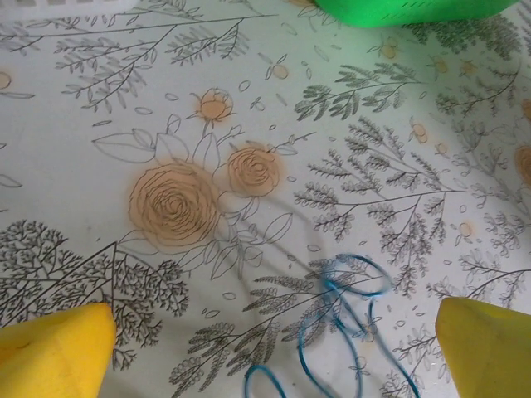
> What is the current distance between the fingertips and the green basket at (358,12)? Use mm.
188
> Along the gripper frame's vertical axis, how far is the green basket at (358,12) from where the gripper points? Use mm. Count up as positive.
89
